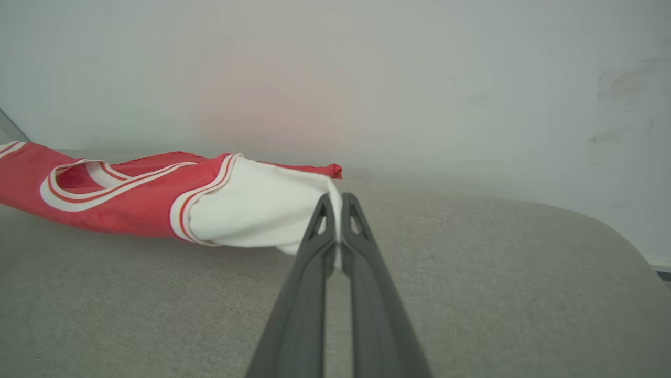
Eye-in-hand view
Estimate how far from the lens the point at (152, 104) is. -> 0.498 metres
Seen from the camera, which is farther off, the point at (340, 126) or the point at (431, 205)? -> the point at (340, 126)
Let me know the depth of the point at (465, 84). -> 0.402 metres
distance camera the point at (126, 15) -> 0.394 metres
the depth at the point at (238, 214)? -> 0.155 metres
